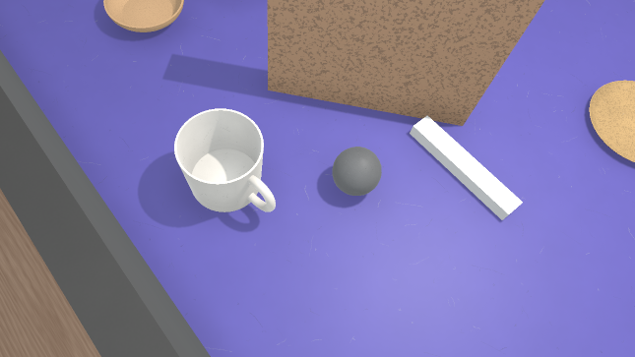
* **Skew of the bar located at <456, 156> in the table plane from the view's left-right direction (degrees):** 49
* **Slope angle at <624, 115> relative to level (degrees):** 0
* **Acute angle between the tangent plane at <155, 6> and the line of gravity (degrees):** 90
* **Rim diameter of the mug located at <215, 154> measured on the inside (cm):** 8.8
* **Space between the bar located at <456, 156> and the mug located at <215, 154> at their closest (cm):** 19.9
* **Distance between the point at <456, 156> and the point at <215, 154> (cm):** 29.3
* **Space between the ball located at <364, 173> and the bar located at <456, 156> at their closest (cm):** 7.9
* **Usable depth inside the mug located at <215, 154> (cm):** 7.1
